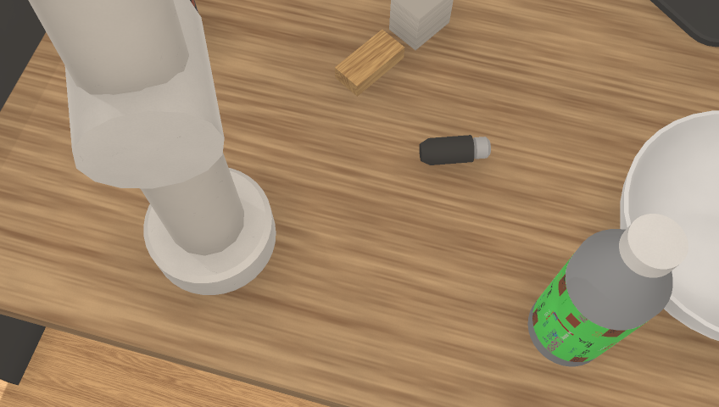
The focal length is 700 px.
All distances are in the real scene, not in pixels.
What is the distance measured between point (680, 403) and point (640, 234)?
7.62 inches

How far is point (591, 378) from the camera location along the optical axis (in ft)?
1.591

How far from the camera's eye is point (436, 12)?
58.1 cm

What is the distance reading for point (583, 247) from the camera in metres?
0.397

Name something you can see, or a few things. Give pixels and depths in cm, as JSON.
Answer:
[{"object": "plug", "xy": [454, 149], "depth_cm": 53.8}, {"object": "block", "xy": [369, 62], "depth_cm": 57.9}, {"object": "bottle", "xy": [607, 290], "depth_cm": 37.5}]

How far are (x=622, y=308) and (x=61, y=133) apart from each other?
445mm

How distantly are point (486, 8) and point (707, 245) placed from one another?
272mm

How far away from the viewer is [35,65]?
1.953ft

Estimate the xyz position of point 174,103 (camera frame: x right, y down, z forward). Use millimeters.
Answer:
(-82, -44, 309)

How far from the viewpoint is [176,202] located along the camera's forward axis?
40.6cm

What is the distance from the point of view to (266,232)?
495 mm

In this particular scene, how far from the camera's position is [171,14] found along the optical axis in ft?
0.971

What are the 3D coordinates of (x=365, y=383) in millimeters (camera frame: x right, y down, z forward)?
(4, 125, 483)

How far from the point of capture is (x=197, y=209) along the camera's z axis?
421mm

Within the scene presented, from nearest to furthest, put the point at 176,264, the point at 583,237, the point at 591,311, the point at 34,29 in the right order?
the point at 591,311 < the point at 176,264 < the point at 583,237 < the point at 34,29

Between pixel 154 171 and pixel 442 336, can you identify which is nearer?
pixel 154 171

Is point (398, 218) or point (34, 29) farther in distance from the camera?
point (34, 29)

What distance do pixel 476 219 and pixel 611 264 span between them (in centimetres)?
17.4
